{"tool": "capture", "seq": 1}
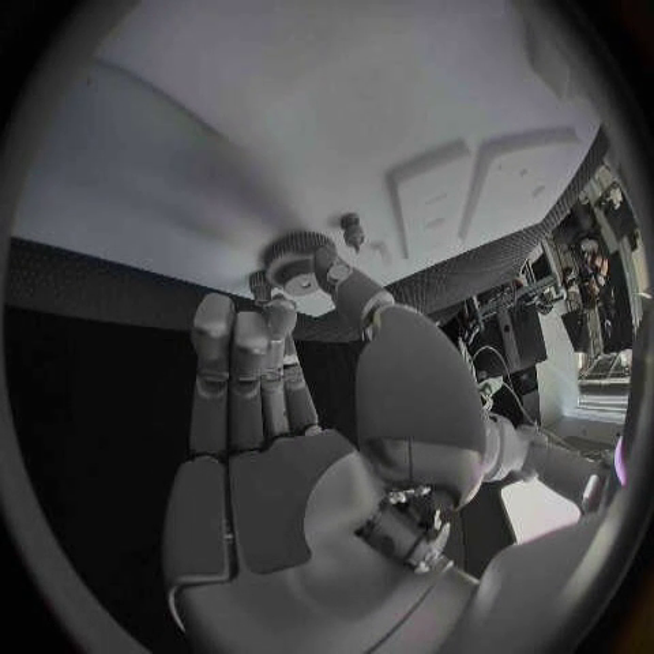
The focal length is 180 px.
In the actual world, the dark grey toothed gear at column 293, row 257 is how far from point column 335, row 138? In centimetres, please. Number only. 7.1
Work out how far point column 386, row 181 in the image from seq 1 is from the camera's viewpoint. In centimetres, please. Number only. 9.1
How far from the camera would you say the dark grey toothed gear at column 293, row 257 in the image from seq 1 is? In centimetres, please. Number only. 12.5
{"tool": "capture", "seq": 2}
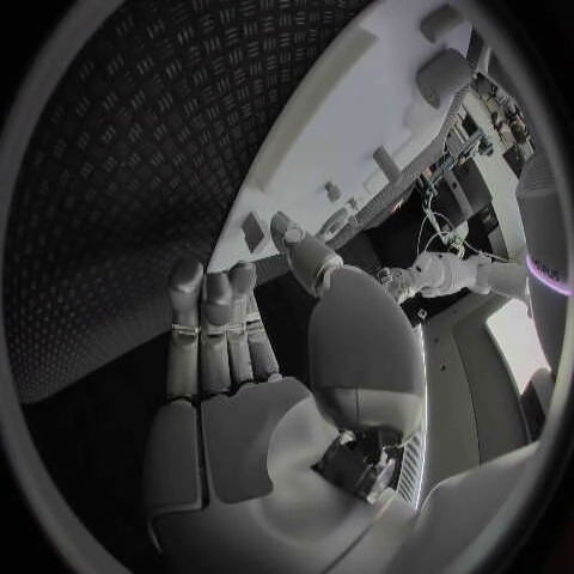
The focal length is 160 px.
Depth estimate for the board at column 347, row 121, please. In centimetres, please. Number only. 8.1
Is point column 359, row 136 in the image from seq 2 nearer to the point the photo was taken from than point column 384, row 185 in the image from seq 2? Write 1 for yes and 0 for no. 1
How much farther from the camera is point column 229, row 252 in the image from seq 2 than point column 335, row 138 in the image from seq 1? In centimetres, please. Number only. 10.4
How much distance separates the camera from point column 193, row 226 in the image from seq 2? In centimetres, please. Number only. 11.0
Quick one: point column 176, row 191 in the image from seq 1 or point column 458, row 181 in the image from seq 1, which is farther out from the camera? point column 458, row 181 in the image from seq 1
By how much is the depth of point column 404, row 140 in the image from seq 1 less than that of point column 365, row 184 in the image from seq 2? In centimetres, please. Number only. 16.2
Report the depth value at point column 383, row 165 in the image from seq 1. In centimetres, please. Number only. 8.2
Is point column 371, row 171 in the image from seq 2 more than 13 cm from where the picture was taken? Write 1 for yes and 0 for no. 1
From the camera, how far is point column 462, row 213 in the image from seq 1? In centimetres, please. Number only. 11.8
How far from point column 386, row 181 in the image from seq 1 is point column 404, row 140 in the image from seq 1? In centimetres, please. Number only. 2.4
